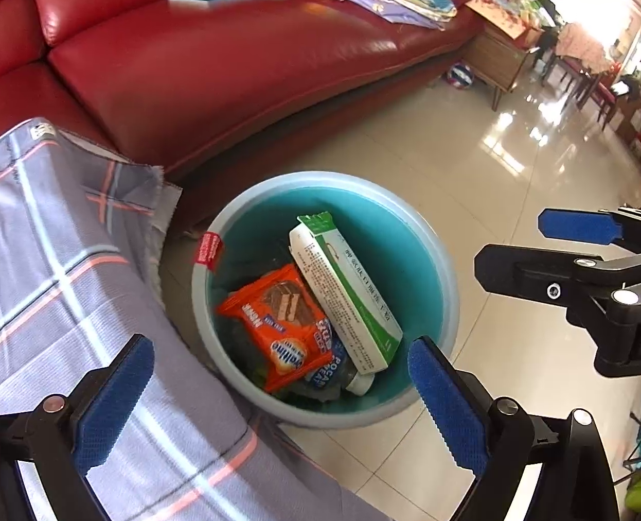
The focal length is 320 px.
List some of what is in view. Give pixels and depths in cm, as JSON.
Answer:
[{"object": "round teal plastic bin", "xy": [434, 247], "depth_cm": 29.7}]

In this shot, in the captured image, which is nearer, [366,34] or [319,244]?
[319,244]

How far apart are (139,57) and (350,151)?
2.280 ft

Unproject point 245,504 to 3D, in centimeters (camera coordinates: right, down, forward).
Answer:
(-3.4, 12.7, 12.5)

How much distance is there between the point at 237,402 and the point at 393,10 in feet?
3.222

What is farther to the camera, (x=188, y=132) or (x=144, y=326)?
(x=188, y=132)

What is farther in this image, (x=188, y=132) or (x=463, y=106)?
(x=463, y=106)

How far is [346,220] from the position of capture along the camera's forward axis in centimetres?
35.1

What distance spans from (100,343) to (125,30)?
0.691 meters

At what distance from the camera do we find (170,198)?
15.28 inches

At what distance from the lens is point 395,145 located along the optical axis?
1031mm

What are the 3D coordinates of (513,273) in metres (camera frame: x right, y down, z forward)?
(0.071, 0.005, 0.100)

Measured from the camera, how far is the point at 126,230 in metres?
0.338

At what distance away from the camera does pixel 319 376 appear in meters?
0.284

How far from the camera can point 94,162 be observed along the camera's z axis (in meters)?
0.293

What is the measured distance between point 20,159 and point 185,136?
0.764 feet

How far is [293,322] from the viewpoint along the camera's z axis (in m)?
0.263

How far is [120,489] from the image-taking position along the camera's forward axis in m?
0.110
